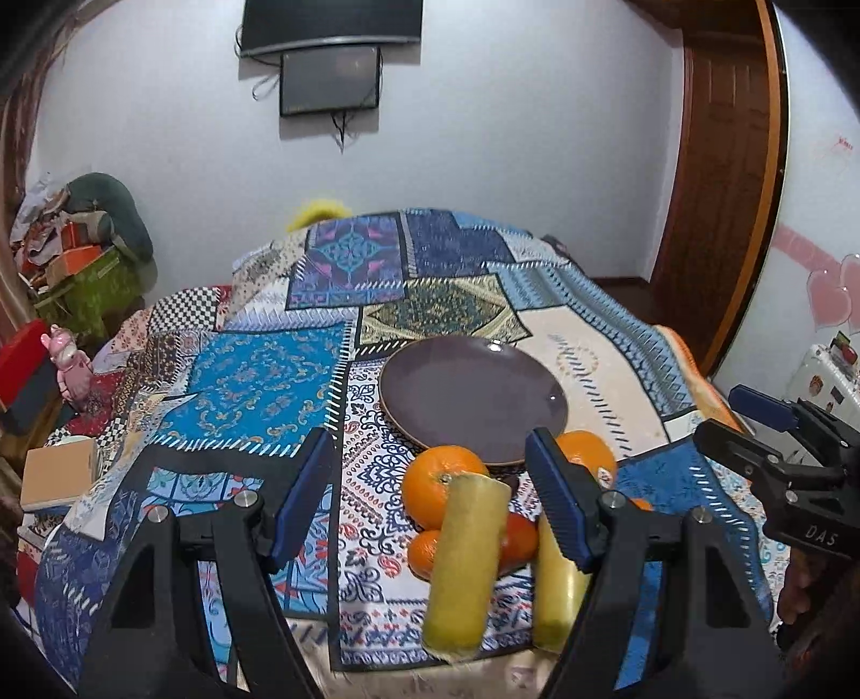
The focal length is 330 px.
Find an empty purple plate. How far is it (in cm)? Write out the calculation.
Pixel: (473, 398)
Endpoints: (382, 370), (564, 427)
Span in pixels = √((564 - 382)² + (427 - 370)²) = 191 px
Physical span ≈ 19.3 cm
Depth = focal length · physical span / span in pixels = 330 · 19.3 / 191 = 33.3 cm
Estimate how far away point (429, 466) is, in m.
0.215
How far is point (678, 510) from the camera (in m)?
0.215
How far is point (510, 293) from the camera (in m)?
0.548
